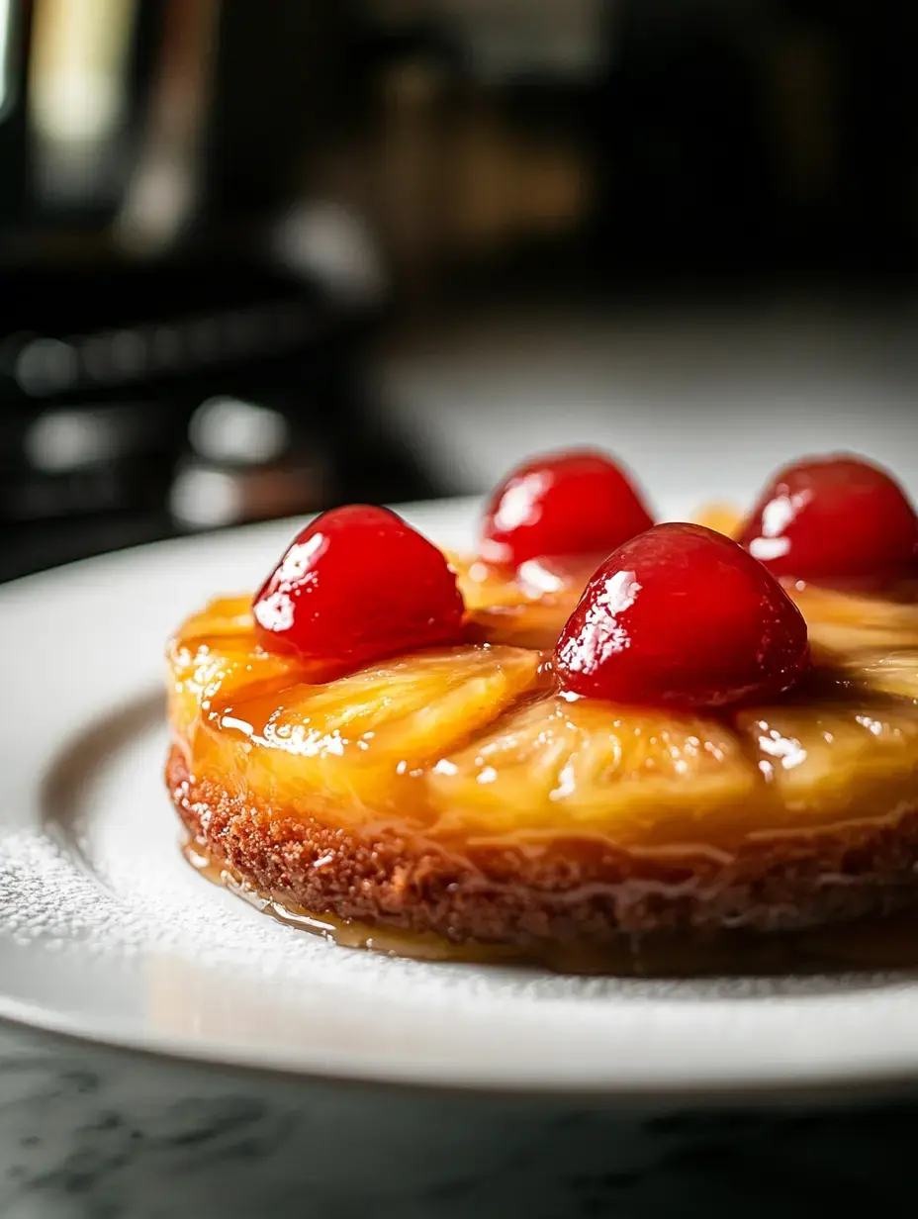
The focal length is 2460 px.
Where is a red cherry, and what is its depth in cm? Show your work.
Position in the image: (682, 624)
Edge pixels: (565, 626), (803, 624)
Span in the image = sqrt((803 - 565)^2 + (626 - 624)^2) = 238 px
Actual span: about 2.2 cm
Depth = focal length * actual span / span in the image = 2460 * 2.2 / 238 = 22.7 cm
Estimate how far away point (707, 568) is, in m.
0.23
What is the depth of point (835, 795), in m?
0.22
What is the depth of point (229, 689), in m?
0.24
